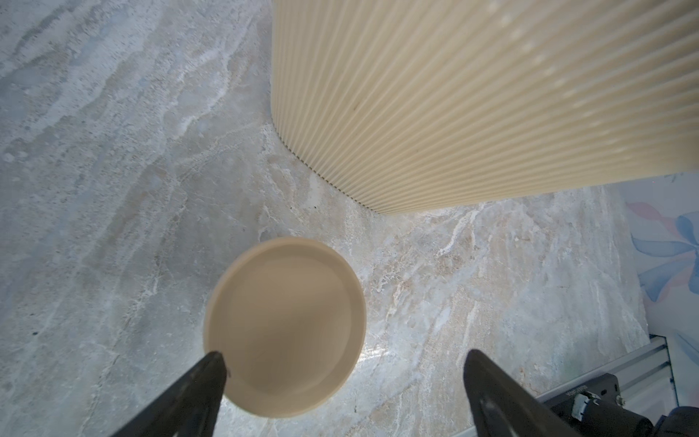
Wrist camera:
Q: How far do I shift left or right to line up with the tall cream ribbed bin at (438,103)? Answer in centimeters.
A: Measured left/right from the fingertips, the tall cream ribbed bin at (438,103) sits 4.1 centimeters right.
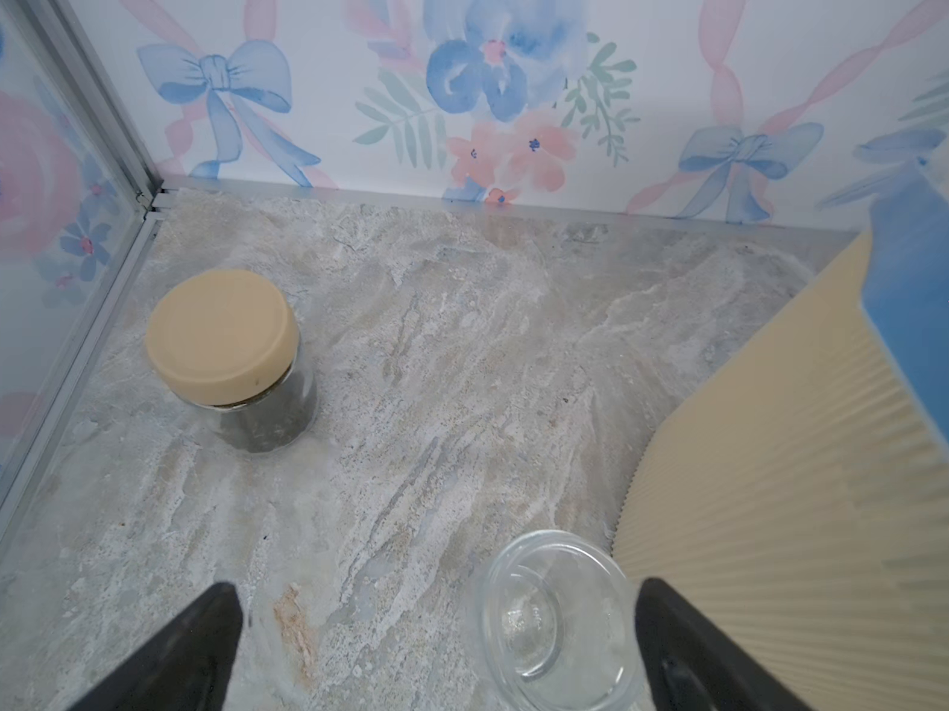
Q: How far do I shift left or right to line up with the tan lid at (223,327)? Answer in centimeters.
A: Measured left/right from the fingertips, the tan lid at (223,327) sits 12.8 centimeters left.
